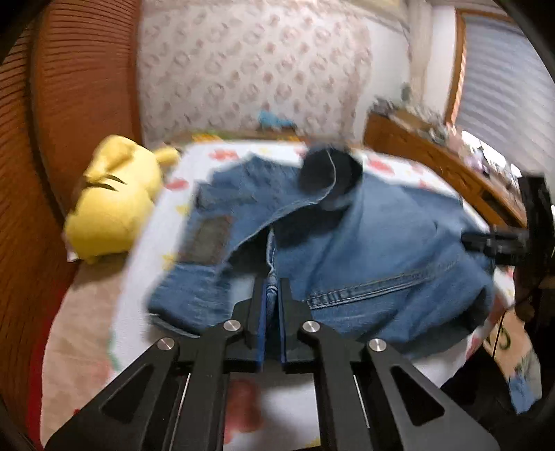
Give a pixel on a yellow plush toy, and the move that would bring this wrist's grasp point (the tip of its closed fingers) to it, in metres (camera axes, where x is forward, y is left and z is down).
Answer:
[114, 198], offset (0.220, 0.324, -0.107)

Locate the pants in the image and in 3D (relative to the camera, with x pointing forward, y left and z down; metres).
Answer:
(364, 250), at (0.166, -0.077, 0.014)

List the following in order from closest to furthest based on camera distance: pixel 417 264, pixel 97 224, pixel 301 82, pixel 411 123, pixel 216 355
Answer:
pixel 216 355 < pixel 417 264 < pixel 97 224 < pixel 411 123 < pixel 301 82

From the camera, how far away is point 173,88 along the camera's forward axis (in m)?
1.435

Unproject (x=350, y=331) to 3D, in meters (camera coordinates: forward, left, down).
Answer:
(0.119, -0.050, 0.062)

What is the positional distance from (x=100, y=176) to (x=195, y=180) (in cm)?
29.4

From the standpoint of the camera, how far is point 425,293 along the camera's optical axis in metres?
0.128

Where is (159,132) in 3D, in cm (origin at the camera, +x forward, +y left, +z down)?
(167.1, 108.1, -96.9)

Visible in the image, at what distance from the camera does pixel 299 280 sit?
144mm

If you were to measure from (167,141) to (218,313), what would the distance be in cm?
122.6

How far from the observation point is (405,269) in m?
0.148

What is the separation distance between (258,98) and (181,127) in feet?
2.517

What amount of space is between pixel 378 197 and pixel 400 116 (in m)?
1.935

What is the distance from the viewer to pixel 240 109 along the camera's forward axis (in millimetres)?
1702

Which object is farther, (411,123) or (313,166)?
(411,123)

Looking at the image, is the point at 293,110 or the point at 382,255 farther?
the point at 293,110

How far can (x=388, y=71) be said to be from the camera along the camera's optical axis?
1.504 m

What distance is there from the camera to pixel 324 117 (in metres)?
1.843

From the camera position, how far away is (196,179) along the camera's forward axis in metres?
0.287
